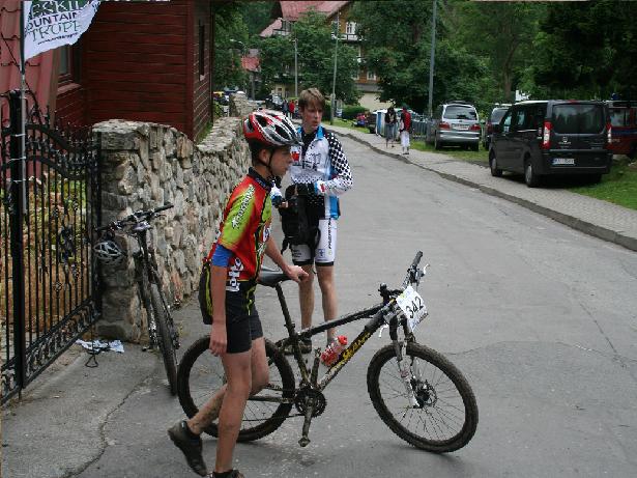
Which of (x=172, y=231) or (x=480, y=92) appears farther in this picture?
(x=480, y=92)

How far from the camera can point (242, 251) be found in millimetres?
4250

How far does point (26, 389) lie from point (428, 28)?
61.5 meters

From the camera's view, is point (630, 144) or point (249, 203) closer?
point (249, 203)

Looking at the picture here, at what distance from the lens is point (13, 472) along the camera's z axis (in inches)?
181

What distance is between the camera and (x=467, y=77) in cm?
5791

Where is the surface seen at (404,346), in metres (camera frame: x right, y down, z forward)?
(0.45, 0.56, 4.89)

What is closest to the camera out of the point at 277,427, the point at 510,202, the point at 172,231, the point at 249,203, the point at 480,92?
the point at 249,203

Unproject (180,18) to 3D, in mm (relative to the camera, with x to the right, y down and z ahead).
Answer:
(-2458, -3936, 16766)

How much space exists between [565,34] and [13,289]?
23.0 metres

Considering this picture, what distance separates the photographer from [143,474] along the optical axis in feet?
15.3

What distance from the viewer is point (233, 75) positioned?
70.1m

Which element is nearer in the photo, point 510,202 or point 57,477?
point 57,477

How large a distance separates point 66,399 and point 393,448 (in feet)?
6.52

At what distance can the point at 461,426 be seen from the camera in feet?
16.3

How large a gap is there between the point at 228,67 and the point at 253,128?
63.0 m

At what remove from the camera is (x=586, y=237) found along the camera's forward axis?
14.6 metres

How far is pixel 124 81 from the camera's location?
55.5ft

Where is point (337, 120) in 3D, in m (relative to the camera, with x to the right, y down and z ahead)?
(1.56, -9.88, 78.62)

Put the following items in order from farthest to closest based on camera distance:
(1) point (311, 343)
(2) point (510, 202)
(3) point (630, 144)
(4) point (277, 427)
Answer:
(3) point (630, 144), (2) point (510, 202), (1) point (311, 343), (4) point (277, 427)

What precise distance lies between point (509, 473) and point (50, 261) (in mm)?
3106

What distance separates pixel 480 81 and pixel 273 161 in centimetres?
6281

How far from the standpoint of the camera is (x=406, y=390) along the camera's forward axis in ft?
16.6
